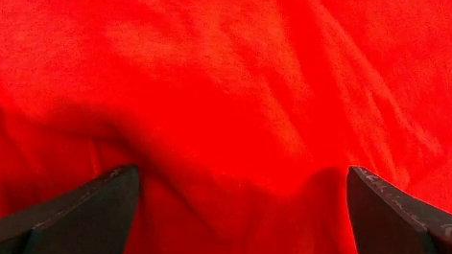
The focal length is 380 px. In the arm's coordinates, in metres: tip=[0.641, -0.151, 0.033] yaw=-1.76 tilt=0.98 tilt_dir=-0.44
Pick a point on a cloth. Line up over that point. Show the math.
Cloth: at (213, 44)
Where the gripper would land: (240, 174)
Offset right in the picture ~ -0.009 m
Offset up in the picture ~ 0.052 m
Picture right, in the arm's axes = (cos(yaw), sin(yaw)) = (cos(-1.76), sin(-1.76)) = (-0.188, -0.982)
Picture up, in the arm's axes = (-sin(yaw), cos(yaw)) = (0.982, -0.188)
Move = offset right * picture right + offset up * picture up = -0.009 * (-0.188, -0.982) + 0.052 * (0.982, -0.188) = (0.053, -0.001) m
Goal = tip + move = (0.641, -0.151) + (0.053, -0.001) = (0.694, -0.152) m
Distance to move = sqrt(0.053**2 + (-0.001)**2) = 0.053 m
Lined up before the move (within 0.02 m)? 0.053 >= 0.02, so no
